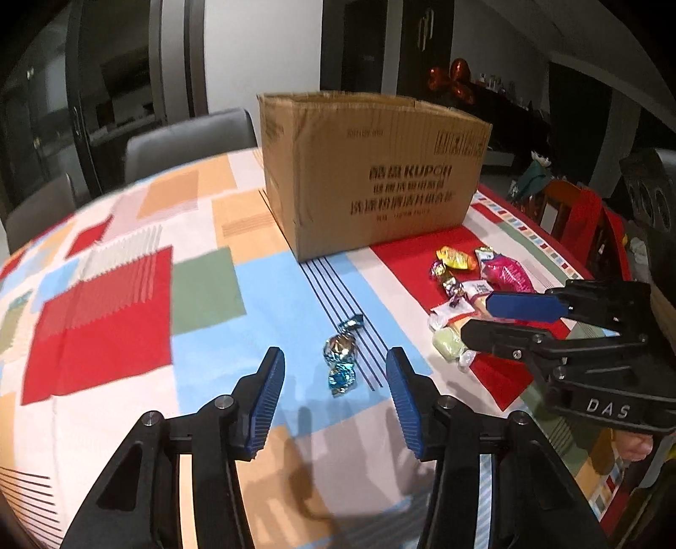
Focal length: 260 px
does the camera sit more than 80 cm from the spot at pixel (391, 80)
A: No
B: Yes
Answer:
B: Yes
From where the camera stands, is the spot at pixel (204, 297) or the spot at pixel (264, 491) closer?
A: the spot at pixel (264, 491)
B: the spot at pixel (204, 297)
Answer:
A: the spot at pixel (264, 491)
Guess how far the spot at pixel (524, 267) is from the lens.
A: 50.9 cm
B: 27.0 cm
Answer:
B: 27.0 cm
how far away is the spot at pixel (221, 330) from the camera in this shot
A: 10.5 cm
B: 19.7 cm
Answer:
B: 19.7 cm
Distance of the spot at pixel (478, 304) from the lens?
A: 21.5 cm
B: 60.2 cm
C: 42.8 cm
D: 30.4 cm
Answer:
A: 21.5 cm
